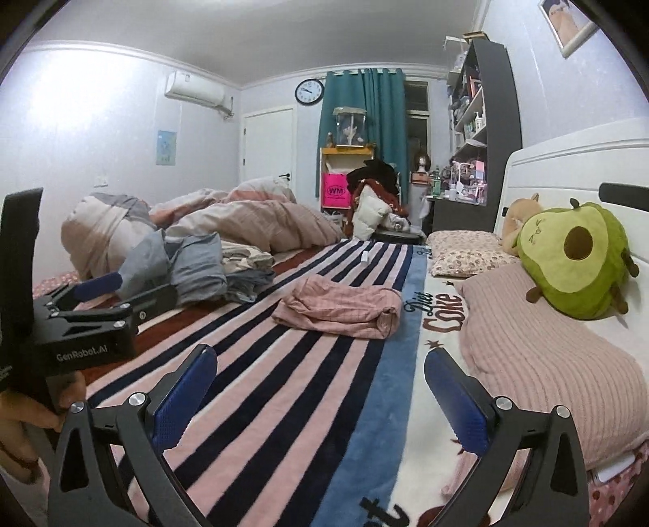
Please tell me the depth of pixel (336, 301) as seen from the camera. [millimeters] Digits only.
580
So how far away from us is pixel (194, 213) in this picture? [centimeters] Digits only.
82.5
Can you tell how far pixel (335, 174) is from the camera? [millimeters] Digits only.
2754
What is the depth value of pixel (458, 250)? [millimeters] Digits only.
856
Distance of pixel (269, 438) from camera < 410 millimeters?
Yep
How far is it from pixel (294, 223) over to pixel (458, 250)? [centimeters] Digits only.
68.4
